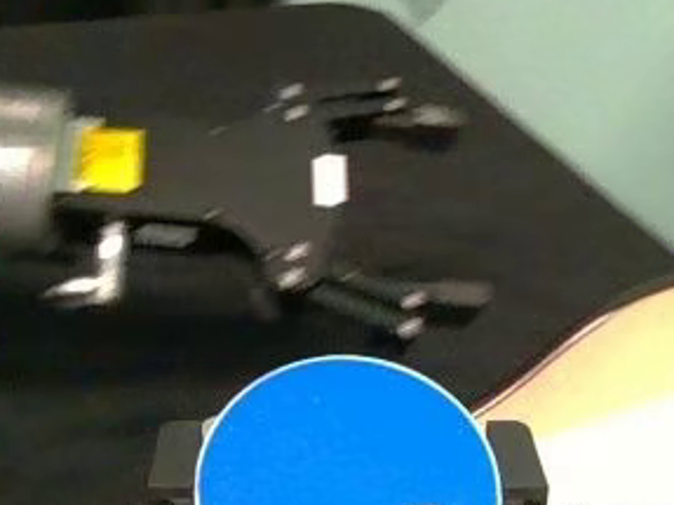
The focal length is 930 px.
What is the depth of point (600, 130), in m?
0.605
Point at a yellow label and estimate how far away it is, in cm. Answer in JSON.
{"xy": [111, 153], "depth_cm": 31.6}
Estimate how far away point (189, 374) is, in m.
0.429
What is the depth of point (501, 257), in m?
0.531
